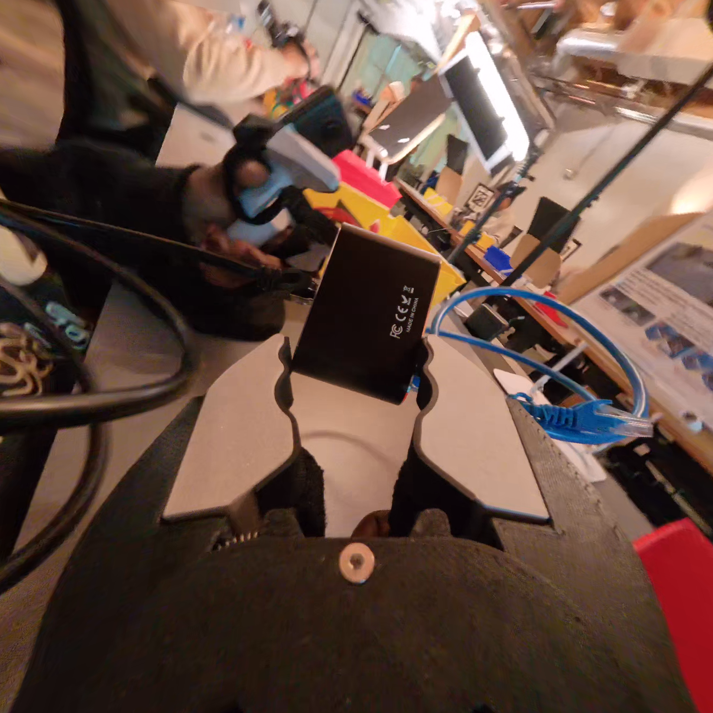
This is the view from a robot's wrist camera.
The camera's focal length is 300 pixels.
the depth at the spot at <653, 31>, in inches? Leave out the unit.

103.5

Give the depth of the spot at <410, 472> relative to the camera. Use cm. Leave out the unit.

8.0

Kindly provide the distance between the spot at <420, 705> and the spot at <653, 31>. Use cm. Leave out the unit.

467.9

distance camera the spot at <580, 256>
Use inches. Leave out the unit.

169.1

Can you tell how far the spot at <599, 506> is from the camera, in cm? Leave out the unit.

6.3

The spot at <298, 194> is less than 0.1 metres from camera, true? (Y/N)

N

